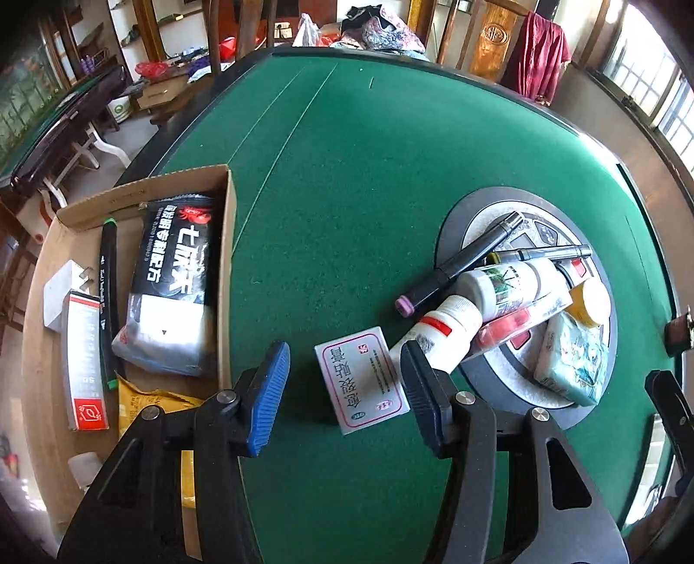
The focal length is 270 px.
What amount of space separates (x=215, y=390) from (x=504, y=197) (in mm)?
291

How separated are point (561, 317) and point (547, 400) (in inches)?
2.52

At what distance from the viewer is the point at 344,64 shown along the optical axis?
0.334m

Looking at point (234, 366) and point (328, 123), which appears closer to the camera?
point (234, 366)

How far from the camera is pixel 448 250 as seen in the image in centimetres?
19.2

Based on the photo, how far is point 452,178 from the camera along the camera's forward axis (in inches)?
8.92

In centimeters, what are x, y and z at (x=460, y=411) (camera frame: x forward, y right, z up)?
(7.1, 3.7, -4.0)

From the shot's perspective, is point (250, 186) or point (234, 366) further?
point (250, 186)

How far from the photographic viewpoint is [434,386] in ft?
0.275

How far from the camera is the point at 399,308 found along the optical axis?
0.540 feet

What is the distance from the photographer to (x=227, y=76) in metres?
0.313

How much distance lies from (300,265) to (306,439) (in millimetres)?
114

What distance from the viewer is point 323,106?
26.9 centimetres

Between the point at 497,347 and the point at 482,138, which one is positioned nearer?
the point at 497,347

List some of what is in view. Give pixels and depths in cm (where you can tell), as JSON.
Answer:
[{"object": "black pouch", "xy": [173, 282], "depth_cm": 13.1}, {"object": "red-and-white carton", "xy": [84, 360]}, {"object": "cardboard box", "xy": [227, 260]}, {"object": "black pen", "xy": [108, 303]}]

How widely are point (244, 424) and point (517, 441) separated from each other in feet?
0.282

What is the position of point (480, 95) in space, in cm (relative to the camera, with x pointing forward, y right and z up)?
(32.3, 23.0, 31.6)

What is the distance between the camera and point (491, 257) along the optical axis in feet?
0.571
